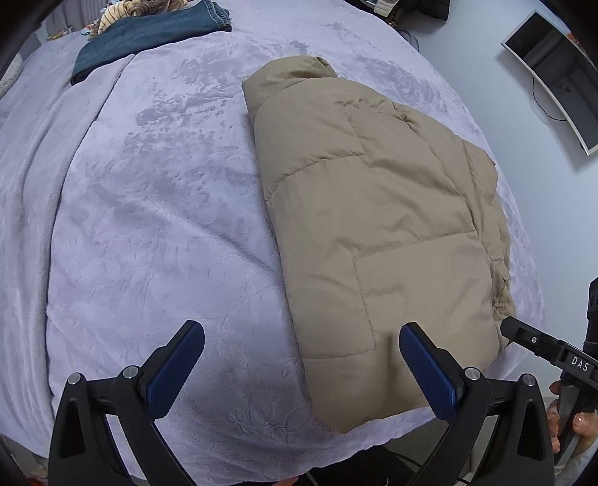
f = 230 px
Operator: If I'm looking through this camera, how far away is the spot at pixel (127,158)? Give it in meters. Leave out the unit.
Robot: 0.225
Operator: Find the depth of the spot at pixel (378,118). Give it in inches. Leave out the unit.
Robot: 6.7
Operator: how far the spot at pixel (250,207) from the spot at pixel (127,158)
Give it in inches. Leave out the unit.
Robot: 7.3
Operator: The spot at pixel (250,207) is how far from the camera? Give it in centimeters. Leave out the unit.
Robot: 23.3
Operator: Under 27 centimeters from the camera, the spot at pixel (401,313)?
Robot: Yes
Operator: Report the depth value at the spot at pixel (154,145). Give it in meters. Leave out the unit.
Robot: 0.239
